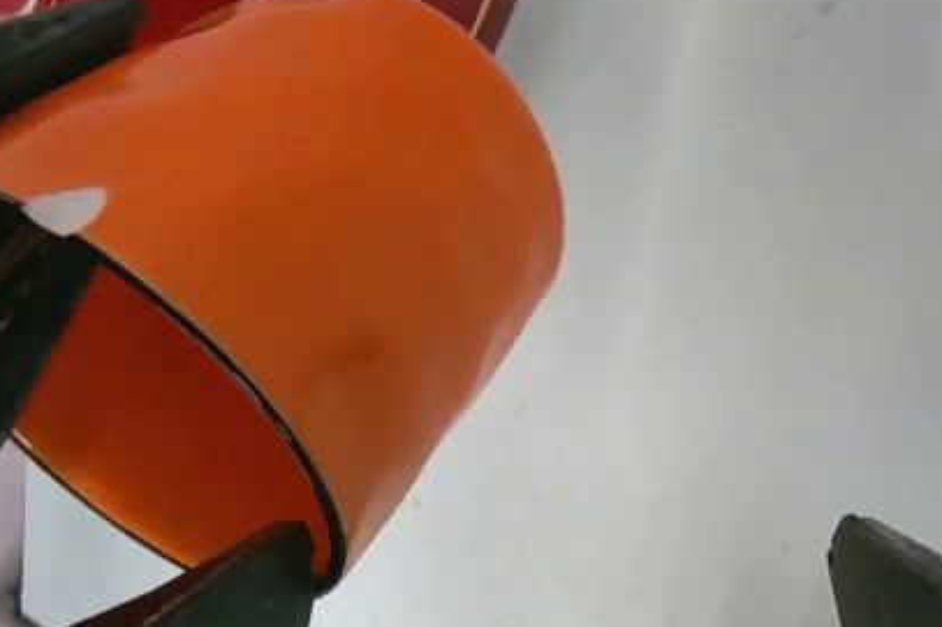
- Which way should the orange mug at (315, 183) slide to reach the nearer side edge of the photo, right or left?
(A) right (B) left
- (B)
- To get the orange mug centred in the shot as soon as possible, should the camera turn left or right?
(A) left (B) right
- (A)
